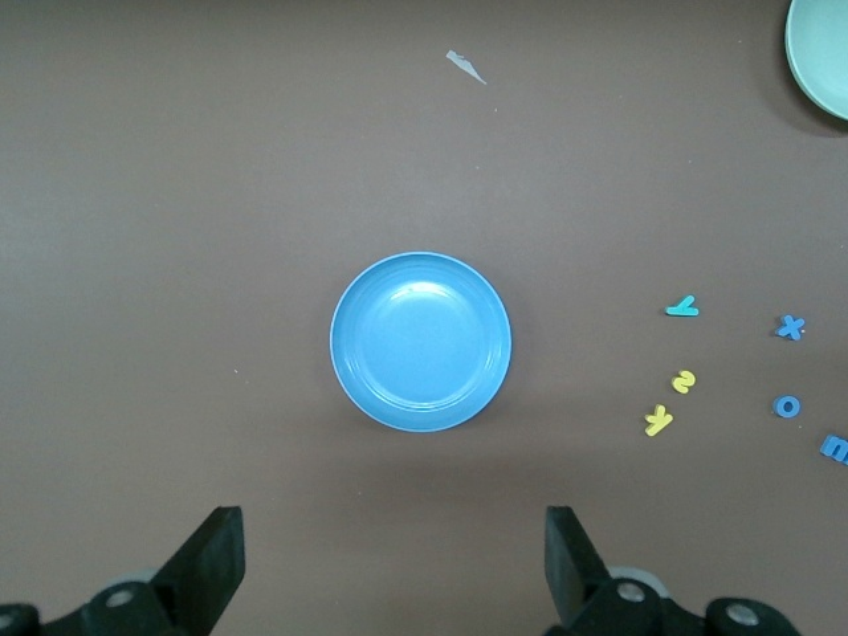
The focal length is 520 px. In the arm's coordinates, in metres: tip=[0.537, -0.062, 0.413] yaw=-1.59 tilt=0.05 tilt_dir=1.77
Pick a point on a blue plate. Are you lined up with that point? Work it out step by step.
Blue plate: at (419, 331)
Going straight down, the gripper lands at: (438, 342)
Error right in the picture ≈ -0.021 m
Error up in the picture ≈ 0.012 m
Picture right, in the arm's axes = (cos(yaw), sin(yaw)) = (cos(-1.59), sin(-1.59)) = (-0.019, -1.000)
Picture up, in the arm's axes = (-sin(yaw), cos(yaw)) = (1.000, -0.019)
Move = error right · picture right + error up · picture up = -0.021 · (-0.019, -1.000) + 0.012 · (1.000, -0.019) = (0.012, 0.021) m
Goal = tip + move = (0.537, -0.062) + (0.012, 0.021) = (0.549, -0.041) m
Length of the move = √(0.012² + 0.021²) = 0.024 m
Lined up (within 0.02 m)? 0.024 ≥ 0.02, so no
